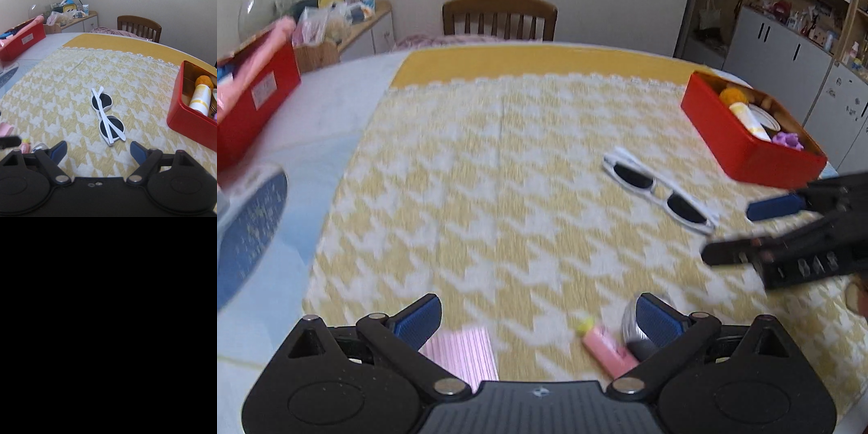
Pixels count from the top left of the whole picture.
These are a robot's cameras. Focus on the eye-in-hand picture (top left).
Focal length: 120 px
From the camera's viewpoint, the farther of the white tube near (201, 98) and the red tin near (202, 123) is the white tube.
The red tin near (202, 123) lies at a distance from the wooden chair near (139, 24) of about 108 cm.
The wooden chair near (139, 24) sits 90 cm from the camera.
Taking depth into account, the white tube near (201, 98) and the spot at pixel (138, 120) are 14 cm apart.
